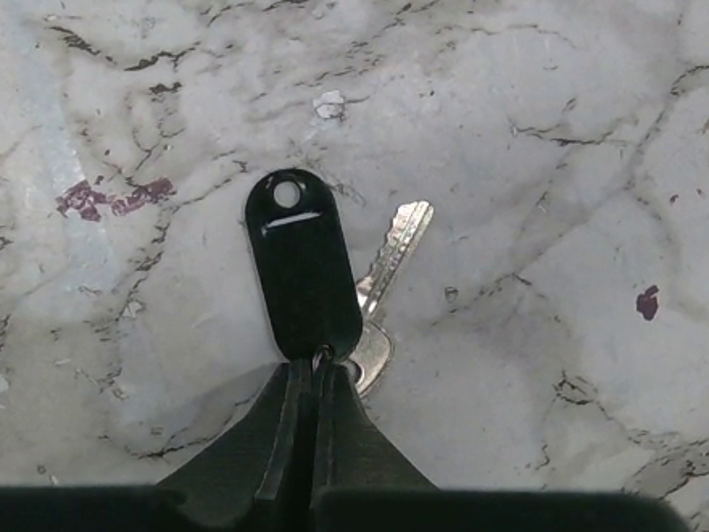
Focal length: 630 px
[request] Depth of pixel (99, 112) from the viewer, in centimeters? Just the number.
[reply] 14.1
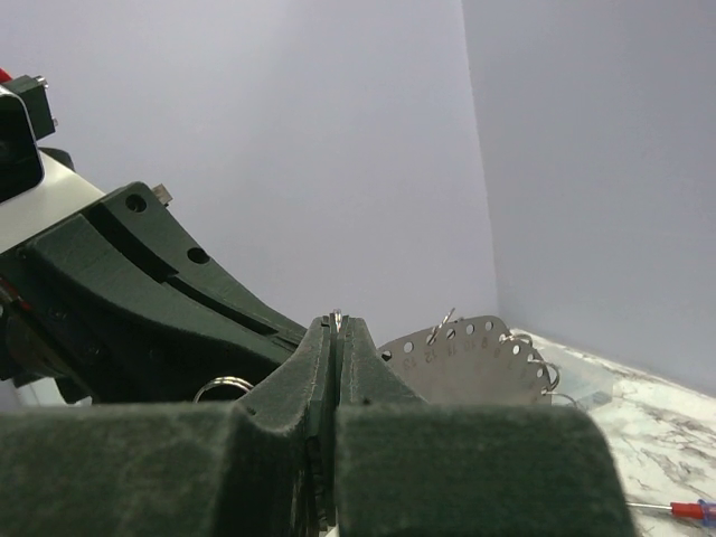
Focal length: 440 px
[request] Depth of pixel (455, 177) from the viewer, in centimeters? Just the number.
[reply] 92.2
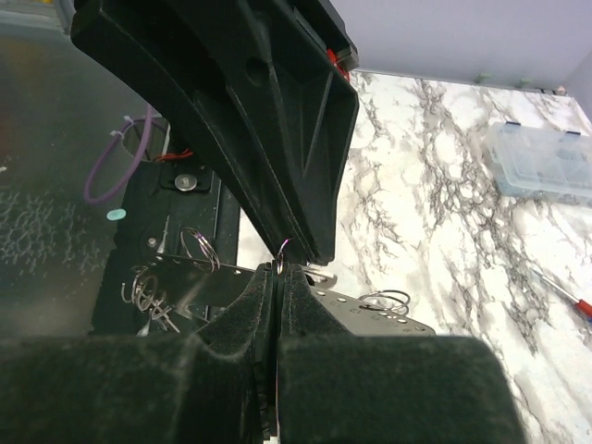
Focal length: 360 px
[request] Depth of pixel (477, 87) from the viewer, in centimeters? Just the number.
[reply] 75.0
